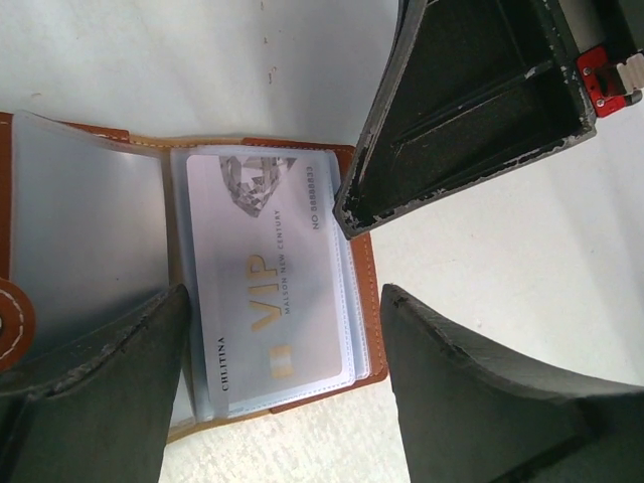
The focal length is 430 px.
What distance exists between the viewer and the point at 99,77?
0.468 feet

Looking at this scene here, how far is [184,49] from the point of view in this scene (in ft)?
0.53

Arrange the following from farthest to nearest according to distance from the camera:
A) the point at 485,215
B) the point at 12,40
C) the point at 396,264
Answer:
the point at 485,215, the point at 396,264, the point at 12,40

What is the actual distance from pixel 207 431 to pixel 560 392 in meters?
0.13

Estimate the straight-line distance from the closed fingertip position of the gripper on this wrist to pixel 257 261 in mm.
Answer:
16

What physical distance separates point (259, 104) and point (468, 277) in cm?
13.6

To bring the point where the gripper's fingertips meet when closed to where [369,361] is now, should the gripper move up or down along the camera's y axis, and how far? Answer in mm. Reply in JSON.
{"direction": "down", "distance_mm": 31}

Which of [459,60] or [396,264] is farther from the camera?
[396,264]

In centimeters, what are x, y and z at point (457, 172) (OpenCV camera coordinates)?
(4.4, -2.3, 14.6)

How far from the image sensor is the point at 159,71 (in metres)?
0.15

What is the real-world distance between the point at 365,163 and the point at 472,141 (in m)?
0.03

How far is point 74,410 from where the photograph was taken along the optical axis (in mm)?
67

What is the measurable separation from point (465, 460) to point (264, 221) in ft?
0.33

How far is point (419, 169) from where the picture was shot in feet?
0.48

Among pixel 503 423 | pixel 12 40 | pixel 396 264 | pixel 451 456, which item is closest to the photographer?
pixel 503 423

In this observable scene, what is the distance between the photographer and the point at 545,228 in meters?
0.27

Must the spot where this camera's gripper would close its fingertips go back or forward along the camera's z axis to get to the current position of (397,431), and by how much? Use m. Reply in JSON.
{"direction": "forward", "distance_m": 0.046}

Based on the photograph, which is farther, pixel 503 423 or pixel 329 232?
pixel 329 232

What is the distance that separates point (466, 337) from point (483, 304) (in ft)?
0.47

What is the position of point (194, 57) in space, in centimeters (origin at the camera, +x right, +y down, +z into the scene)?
(-4.9, -7.0, 16.2)

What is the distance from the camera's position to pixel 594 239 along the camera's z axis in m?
0.29

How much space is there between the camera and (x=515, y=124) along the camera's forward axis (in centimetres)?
13.9

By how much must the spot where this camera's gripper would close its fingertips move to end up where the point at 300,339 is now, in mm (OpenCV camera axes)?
(5, 18, 12)

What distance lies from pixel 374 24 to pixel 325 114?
5.9cm

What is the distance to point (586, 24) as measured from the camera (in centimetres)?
12.6

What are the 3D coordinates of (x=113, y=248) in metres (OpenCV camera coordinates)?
(-0.060, 0.002, 0.120)

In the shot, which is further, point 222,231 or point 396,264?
point 396,264
